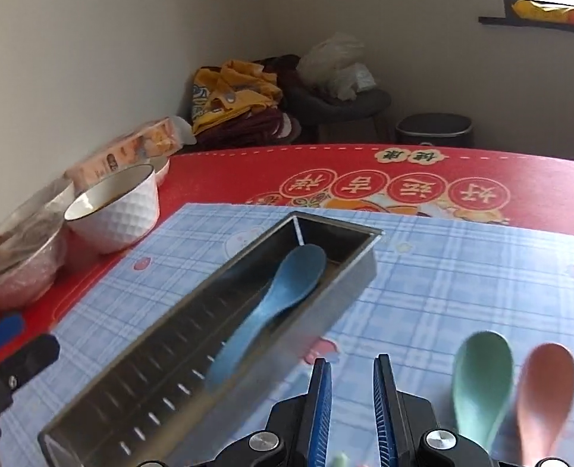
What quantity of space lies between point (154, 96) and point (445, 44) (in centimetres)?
87.2

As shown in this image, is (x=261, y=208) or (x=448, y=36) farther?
(x=448, y=36)

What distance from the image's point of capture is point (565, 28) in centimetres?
72.5

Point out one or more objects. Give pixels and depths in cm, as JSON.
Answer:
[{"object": "blue spoon", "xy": [272, 311], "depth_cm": 27.0}, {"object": "long steel tray", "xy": [129, 413], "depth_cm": 23.1}]

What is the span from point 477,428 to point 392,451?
12.1 cm

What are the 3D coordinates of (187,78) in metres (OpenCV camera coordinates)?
(-0.309, -0.463, 1.007)

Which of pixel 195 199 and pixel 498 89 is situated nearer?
pixel 195 199

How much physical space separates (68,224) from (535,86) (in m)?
1.210

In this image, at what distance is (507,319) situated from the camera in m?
0.216

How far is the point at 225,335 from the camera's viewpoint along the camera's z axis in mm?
277

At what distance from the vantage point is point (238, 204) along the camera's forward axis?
0.482 meters

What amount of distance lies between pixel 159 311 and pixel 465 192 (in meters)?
0.344

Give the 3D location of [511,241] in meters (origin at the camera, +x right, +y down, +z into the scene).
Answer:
(0.199, 0.002, 0.285)

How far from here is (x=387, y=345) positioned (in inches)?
9.03

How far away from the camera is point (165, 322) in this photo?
0.817 ft

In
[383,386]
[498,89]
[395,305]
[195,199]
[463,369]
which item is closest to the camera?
[383,386]

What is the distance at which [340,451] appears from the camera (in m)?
0.174

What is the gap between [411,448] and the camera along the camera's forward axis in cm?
6.7
